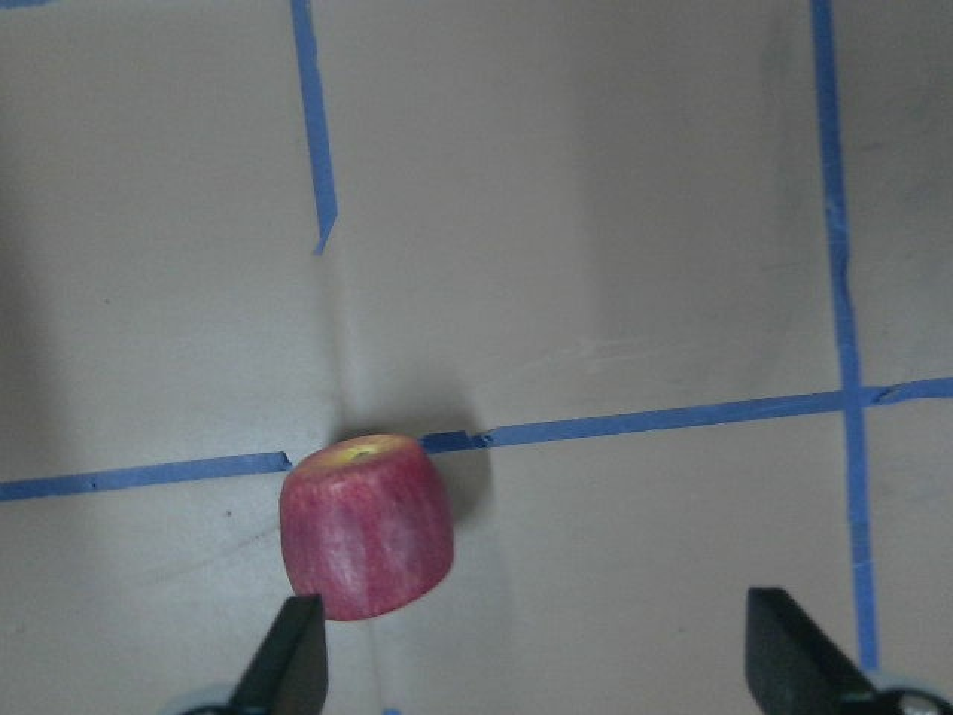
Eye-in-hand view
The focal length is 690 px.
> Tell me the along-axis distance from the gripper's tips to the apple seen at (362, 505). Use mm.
around 122 millimeters
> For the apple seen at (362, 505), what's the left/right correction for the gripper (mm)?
left 61 millimeters
